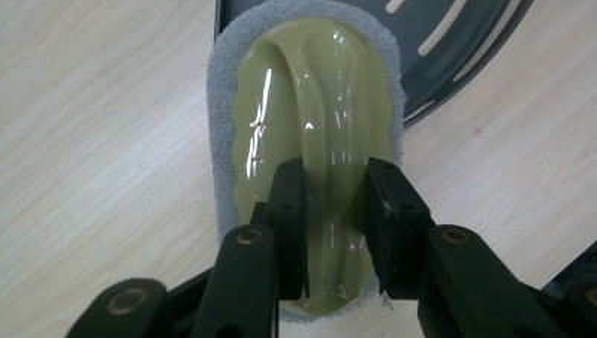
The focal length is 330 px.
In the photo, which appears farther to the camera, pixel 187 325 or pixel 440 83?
pixel 440 83

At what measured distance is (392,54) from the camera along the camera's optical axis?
0.13 meters

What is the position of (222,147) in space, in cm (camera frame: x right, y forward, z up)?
(-2.7, 11.4, 0.8)

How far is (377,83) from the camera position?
0.11m

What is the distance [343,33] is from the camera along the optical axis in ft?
0.31

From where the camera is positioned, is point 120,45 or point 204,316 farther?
point 120,45

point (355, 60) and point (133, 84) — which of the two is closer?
point (355, 60)

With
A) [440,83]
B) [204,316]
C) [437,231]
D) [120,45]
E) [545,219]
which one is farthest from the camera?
[545,219]

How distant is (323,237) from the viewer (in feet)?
0.32

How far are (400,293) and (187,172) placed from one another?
193 millimetres

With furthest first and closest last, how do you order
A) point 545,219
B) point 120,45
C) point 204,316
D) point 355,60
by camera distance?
point 545,219 > point 120,45 > point 355,60 > point 204,316

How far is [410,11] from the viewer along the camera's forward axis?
24.0 centimetres

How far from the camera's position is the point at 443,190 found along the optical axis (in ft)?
0.86

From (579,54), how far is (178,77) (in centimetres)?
31.9

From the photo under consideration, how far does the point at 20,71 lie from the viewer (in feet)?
0.72

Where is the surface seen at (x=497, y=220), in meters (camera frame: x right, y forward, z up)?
(0.168, 0.270, -0.043)

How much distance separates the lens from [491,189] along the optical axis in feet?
0.87

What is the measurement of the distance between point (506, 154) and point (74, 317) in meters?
0.36

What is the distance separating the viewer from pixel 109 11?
219 millimetres

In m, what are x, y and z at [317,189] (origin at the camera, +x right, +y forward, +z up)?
(0.006, 0.096, -0.006)

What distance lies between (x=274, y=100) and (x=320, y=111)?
16mm

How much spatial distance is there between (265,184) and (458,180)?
0.21 meters

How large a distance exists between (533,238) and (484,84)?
5.54 inches
